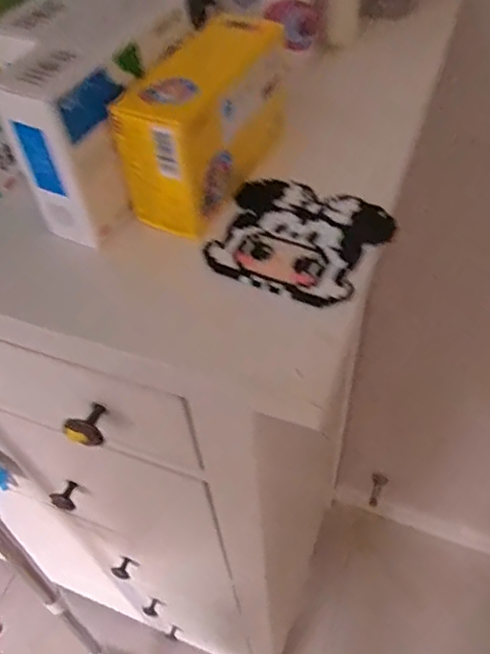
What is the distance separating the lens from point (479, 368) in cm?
115.3

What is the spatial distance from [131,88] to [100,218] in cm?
7.5

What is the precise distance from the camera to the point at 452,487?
4.270ft

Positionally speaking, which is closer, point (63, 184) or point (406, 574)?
point (63, 184)

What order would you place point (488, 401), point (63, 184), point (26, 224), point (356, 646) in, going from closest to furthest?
point (63, 184) → point (26, 224) → point (488, 401) → point (356, 646)

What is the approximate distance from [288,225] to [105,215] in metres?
0.108

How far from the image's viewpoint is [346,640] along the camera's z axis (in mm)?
1319

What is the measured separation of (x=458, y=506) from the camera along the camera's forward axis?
131.3 centimetres

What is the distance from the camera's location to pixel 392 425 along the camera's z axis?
4.162 feet

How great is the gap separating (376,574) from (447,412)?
459 millimetres

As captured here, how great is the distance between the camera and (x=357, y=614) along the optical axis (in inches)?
53.03

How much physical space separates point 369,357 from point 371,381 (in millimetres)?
61

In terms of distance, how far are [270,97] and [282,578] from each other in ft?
4.111

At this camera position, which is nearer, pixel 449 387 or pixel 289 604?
pixel 449 387

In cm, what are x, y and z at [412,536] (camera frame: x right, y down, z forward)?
(40.7, 51.2, 139.9)

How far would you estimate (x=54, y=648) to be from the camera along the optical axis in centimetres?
134.5

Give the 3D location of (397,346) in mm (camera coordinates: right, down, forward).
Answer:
(311, 39, 1163)

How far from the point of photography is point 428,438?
126.1 centimetres

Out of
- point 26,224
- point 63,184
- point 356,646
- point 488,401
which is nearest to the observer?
point 63,184

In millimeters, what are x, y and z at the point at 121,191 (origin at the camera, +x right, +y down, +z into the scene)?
(-72, -79, 328)

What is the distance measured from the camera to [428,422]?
48.78 inches

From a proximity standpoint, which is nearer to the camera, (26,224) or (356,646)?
(26,224)

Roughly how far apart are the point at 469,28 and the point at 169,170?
30.58 inches
